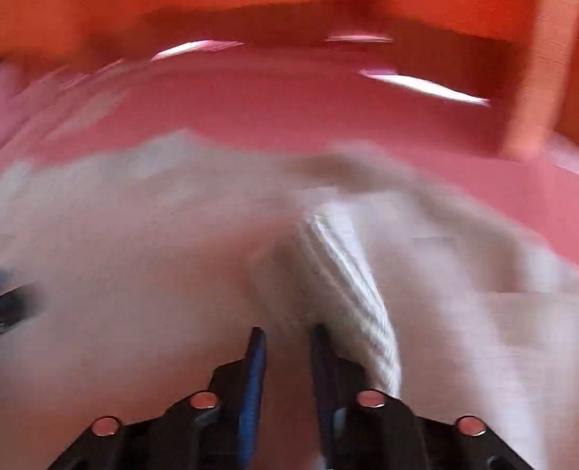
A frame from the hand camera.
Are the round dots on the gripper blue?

No, they're reddish.

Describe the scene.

A dark gripper with reddish round dots reaches in from the bottom edge toward a pale, rumpled, cloth-like material with a raised fold. Behind it is a smooth red or pink surface with bright highlights and some orange along the top. Much of the view is blurry.

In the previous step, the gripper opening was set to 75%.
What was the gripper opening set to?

75%

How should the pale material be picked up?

Pinch the raised fold gently between the fingers and lift slowly.

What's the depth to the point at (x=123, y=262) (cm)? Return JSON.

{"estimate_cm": 16.4}

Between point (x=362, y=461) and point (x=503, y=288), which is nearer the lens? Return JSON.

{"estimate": "point (x=362, y=461)"}

